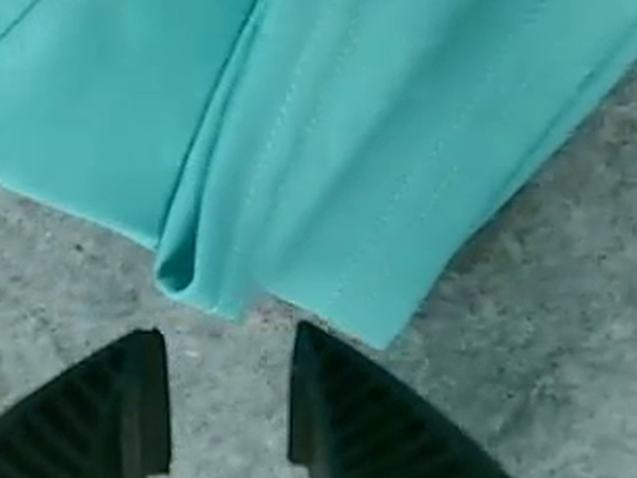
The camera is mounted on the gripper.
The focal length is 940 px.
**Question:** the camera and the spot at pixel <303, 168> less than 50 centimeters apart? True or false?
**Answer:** true

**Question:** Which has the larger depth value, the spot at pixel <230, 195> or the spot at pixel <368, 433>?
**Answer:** spot at pixel <230, 195>

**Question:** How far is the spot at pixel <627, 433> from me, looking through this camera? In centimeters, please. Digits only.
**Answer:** 24

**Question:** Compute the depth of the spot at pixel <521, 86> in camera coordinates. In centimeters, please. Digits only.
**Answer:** 19

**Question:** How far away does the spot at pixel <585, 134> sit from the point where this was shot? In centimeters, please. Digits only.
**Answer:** 20

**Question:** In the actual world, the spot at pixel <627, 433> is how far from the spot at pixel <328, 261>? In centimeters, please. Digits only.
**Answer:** 9

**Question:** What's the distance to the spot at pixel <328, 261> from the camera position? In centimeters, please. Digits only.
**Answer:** 21

